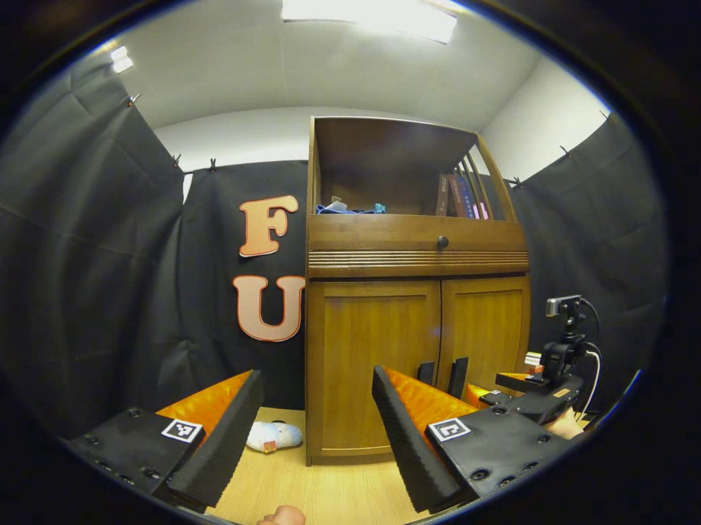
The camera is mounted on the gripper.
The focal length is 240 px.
Please tell me the depth of the surface at (207, 262) as seen from the camera. No need to be exact. Spell it out.
Ninety-three centimetres.
checking depth order, the surface at (424, 246) or the surface at (142, 189) nearer the camera?
The surface at (424, 246).
Could you estimate how much farther the surface at (313, 90) is from the camera than the surface at (244, 193)? No need to be exact. Spell it out.
Sixty-seven centimetres.
The surface at (221, 289) vs the surface at (129, 326): is the first one farther from the camera? Yes or no?
Yes.
How far is the surface at (207, 262) away from the surface at (221, 289)? No need to be exact. Spell it out.
Sixteen centimetres.
How far from the surface at (424, 246) is the surface at (244, 193)? No need to be exact. Spell it out.
Ninety-three centimetres.
distance from the surface at (129, 326) to the surface at (313, 90)? No need to be exact. Spell it out.
Two hundred fifty-five centimetres.
